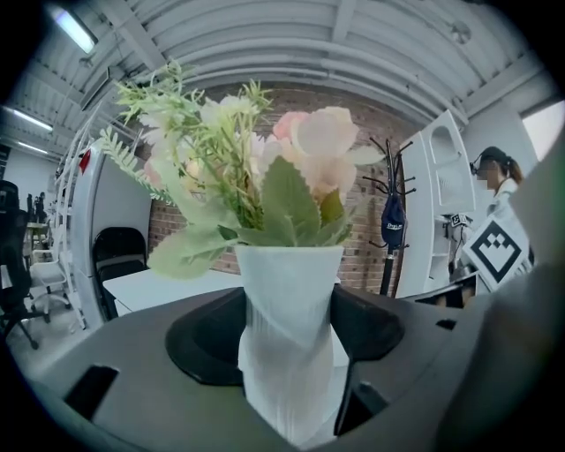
Looking at this photo, what's the depth of point column 364, row 284? Round it. Don't use digits. Eighty-seven centimetres.
i need the depth for point column 329, row 256
Round it. Don't use digits. Seven centimetres.
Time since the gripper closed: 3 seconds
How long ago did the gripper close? The gripper closed 3 seconds ago.
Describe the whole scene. A gripper holds a white vase of pale pink and white flowers with green leaves in front of the camera. Behind it is a workshop-like room with a brick wall, a white table, chairs and a coat rack. A person in a dark cap stands on the right near a black and white square marker.
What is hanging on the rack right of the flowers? A dark blue cap or bag
How far from the camera would you say the ribbed white vase near column 289, row 333 is? Round it. Don't use digits. Seven centimetres.
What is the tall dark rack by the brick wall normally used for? Hanging coats and hats
